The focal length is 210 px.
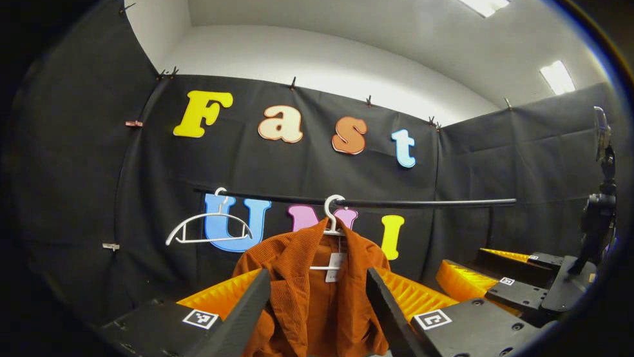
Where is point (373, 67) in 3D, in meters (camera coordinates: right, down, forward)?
(0.620, -1.382, 1.909)

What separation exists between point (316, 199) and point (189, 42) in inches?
102.55

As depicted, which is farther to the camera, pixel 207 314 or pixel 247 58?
pixel 247 58

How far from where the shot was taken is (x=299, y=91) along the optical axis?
1.17 metres

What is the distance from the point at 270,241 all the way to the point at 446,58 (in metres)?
2.86

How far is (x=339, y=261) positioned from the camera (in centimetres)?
46.3

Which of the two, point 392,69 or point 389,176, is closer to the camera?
point 389,176

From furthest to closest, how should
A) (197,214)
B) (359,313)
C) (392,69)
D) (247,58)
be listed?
(392,69)
(247,58)
(197,214)
(359,313)

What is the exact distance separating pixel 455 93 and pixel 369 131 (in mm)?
1919

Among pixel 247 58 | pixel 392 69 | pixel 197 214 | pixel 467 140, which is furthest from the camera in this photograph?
pixel 392 69

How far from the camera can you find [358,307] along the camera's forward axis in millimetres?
421

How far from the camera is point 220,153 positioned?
96.0 centimetres

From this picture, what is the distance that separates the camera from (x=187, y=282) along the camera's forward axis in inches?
30.16

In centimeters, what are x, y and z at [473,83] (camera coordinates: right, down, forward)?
(225.5, -154.4, 200.3)

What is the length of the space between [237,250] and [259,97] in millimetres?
957

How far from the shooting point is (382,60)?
1945mm

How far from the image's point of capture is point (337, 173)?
1104 millimetres

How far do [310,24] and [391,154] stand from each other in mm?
2032

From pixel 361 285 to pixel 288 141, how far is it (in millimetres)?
864

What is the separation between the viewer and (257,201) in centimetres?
95.9

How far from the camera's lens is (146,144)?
2.739 ft

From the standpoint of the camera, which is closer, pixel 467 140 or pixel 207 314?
pixel 207 314

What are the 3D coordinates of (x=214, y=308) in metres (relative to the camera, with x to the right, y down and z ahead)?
(-0.057, 0.081, 0.081)
